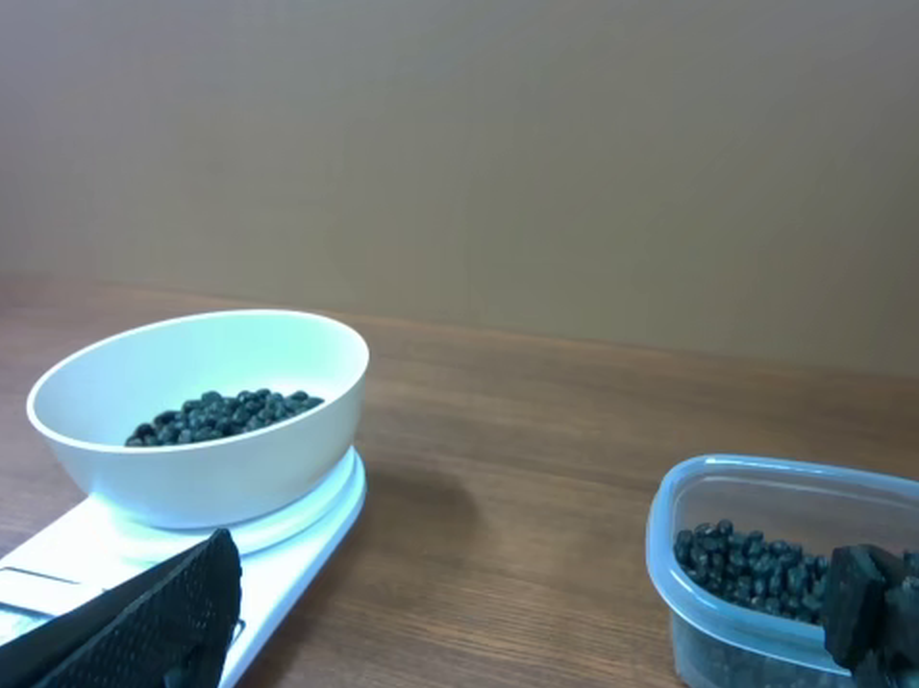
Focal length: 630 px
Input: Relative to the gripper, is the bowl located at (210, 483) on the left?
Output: Yes.
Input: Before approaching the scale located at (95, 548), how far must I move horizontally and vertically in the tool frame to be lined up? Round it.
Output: Left by 23 centimeters and down by 16 centimeters.
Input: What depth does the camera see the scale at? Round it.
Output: Approx. 32 centimeters.
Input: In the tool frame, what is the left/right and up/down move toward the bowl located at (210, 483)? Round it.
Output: Left by 16 centimeters and down by 11 centimeters.
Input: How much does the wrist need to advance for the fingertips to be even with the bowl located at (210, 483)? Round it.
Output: Approx. 16 centimeters.
